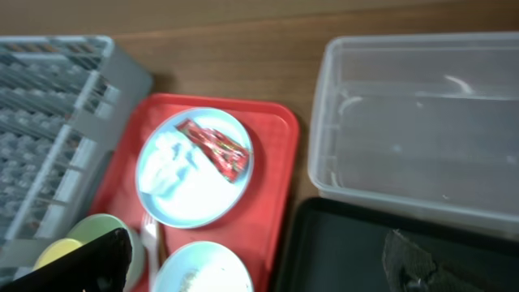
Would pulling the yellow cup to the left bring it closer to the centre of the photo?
No
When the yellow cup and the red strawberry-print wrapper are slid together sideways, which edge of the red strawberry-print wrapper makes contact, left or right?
Left
